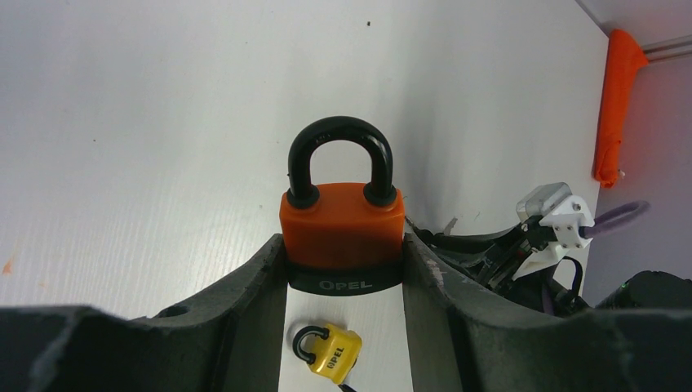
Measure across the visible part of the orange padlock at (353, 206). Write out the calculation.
True size: about 4.3 cm
Edge pixels: (281, 206), (403, 206)
Size in the image = 403 - 281 = 122 px
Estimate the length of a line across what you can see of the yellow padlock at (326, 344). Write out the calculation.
True size: about 4.5 cm
Edge pixels: (313, 372), (336, 327)
Size in the image = sqrt((336 - 313)^2 + (372 - 327)^2) = 51 px
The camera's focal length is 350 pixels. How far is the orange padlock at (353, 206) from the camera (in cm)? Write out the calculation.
Depth = focal length * true size / size in the image = 350 * 4.3 / 122 = 12.3 cm
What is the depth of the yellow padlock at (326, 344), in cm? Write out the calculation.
Depth = focal length * true size / size in the image = 350 * 4.5 / 51 = 30.9 cm
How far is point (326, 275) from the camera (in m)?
0.128
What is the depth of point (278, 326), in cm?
11.1
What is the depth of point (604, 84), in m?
0.672
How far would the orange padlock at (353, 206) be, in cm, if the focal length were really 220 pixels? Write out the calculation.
Depth = focal length * true size / size in the image = 220 * 4.3 / 122 = 7.8 cm
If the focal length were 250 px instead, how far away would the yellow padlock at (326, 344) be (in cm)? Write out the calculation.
Depth = focal length * true size / size in the image = 250 * 4.5 / 51 = 22.1 cm
